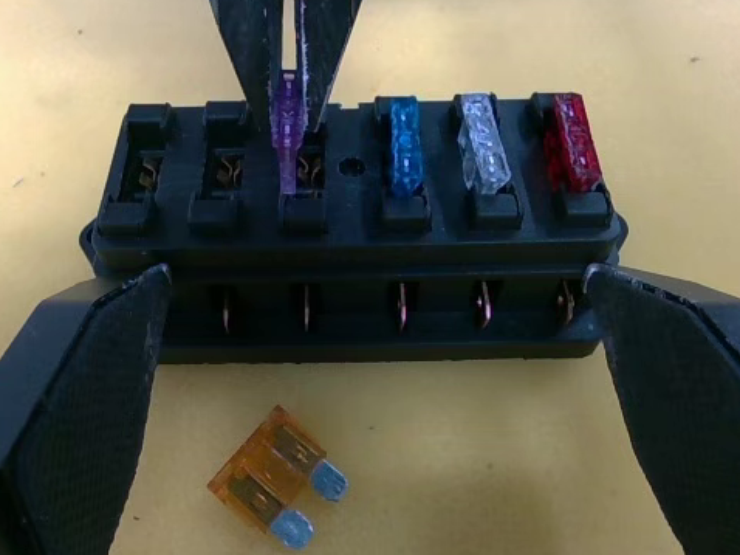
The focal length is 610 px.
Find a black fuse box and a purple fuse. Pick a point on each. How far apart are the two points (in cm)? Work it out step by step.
Black fuse box: pixel (336, 272), depth ≈ 10.5 cm
Purple fuse: pixel (287, 120), depth ≈ 10.1 cm
Difference across the image ≈ 2.6 cm
Depth difference = 10.5 − 10.1 = 0.4 cm
Distance = √(difference across the image² + depth difference²) = √(2.6² + 0.4²) = 2.6 cm
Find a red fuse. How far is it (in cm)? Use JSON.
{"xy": [573, 168], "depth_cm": 10.1}
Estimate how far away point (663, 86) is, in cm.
15.9
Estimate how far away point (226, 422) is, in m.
0.115
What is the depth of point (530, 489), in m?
0.104
